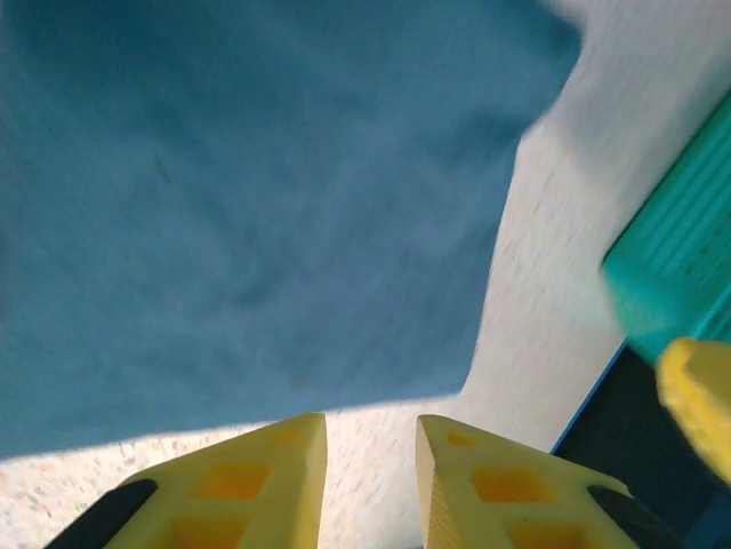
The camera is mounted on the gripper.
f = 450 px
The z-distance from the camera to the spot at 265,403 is 0.19 m.
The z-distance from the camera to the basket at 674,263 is 0.39 m.
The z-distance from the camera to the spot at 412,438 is 0.37 m.
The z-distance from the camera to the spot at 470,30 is 0.18 m.
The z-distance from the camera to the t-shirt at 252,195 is 0.16 m.
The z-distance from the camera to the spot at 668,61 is 0.35 m.
